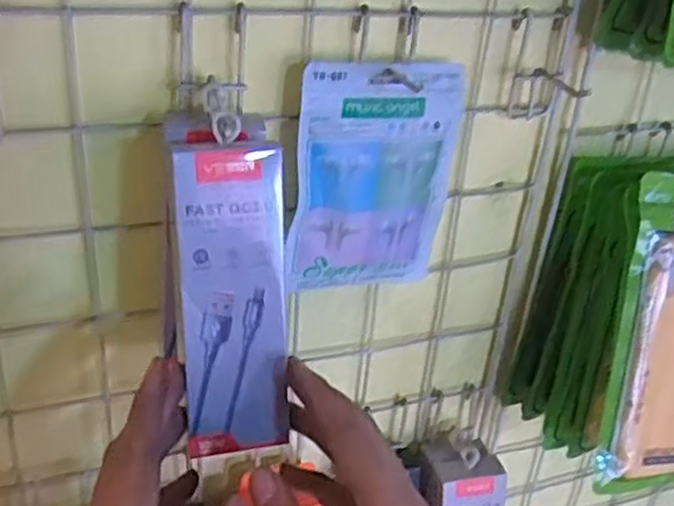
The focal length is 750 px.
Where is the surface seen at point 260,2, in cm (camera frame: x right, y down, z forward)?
(-4.0, -12.9, 38.9)

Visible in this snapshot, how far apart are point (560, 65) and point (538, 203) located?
0.330ft

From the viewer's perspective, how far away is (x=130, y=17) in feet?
1.218

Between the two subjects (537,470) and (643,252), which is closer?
(643,252)

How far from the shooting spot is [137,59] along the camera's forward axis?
384mm

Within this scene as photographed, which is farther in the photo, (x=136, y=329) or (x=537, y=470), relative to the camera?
(x=537, y=470)

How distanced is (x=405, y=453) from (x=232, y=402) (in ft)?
0.820

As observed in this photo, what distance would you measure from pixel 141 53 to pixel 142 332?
169mm

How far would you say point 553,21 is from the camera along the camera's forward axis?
454mm

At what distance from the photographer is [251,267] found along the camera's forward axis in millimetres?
358

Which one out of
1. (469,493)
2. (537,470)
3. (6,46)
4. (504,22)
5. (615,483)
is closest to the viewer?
(6,46)

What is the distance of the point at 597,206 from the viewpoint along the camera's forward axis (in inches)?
19.17

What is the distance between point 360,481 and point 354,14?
0.240 metres

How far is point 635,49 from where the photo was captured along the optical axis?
434 millimetres

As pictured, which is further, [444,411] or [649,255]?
[444,411]

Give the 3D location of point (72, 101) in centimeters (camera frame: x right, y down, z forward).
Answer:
(-13.3, -7.6, 37.9)

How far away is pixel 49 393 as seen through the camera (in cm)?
45.3

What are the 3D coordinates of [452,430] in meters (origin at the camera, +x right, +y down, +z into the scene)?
(0.090, 0.137, 0.582)

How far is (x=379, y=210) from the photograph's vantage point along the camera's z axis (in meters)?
0.452

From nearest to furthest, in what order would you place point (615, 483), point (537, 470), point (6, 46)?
point (6, 46)
point (615, 483)
point (537, 470)

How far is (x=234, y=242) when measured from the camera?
35.2 centimetres

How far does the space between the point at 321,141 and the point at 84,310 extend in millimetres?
171
